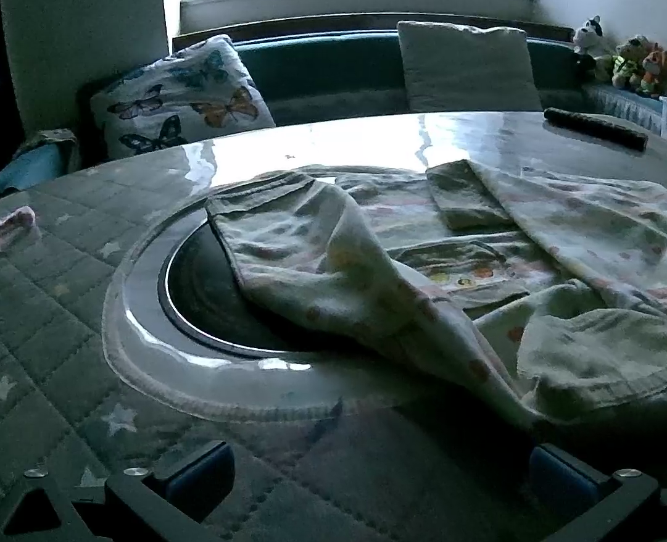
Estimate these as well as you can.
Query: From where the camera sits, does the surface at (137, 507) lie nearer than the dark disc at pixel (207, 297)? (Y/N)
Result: Y
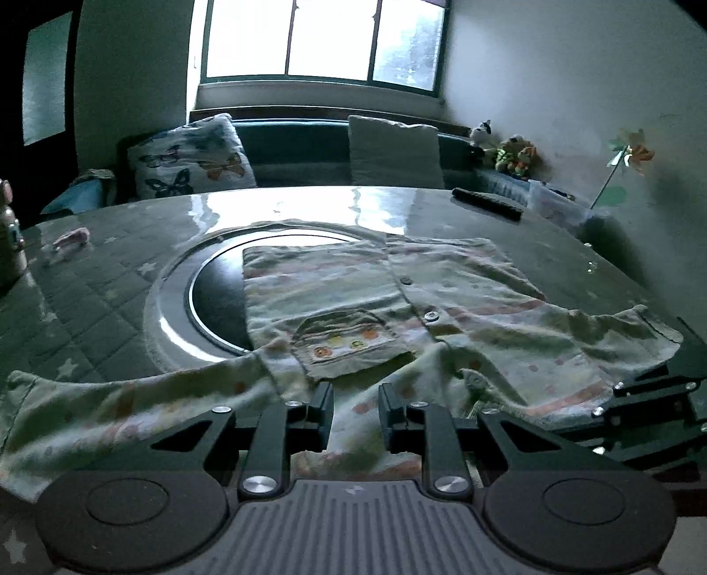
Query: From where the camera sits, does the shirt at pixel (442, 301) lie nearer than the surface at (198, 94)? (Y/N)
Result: Y
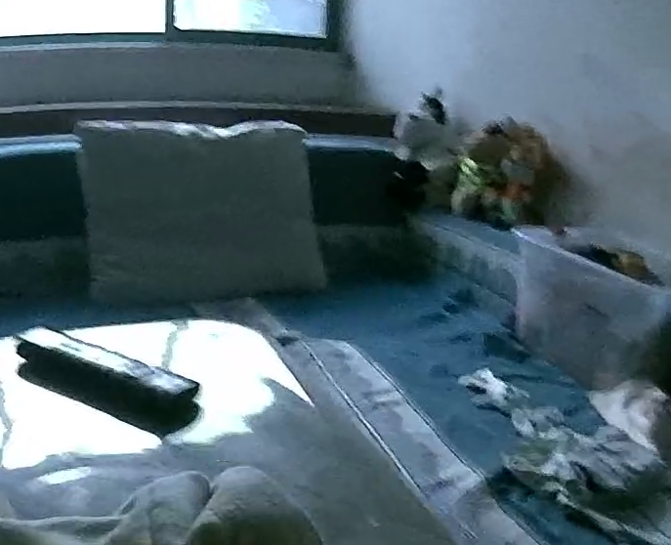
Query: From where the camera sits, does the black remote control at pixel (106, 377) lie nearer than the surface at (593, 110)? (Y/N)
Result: Y
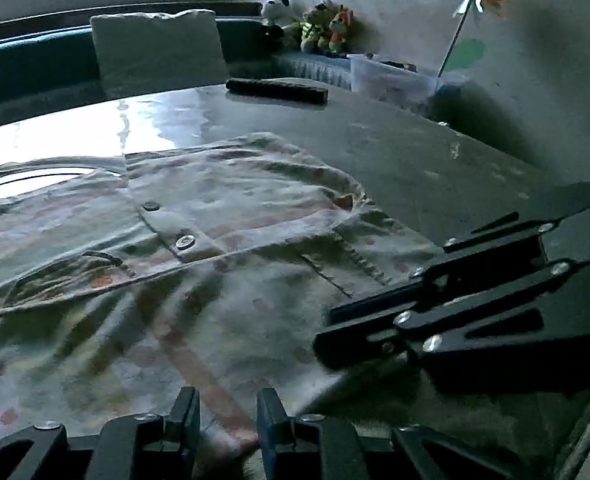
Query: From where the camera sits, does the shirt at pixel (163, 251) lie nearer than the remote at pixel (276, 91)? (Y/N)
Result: Y
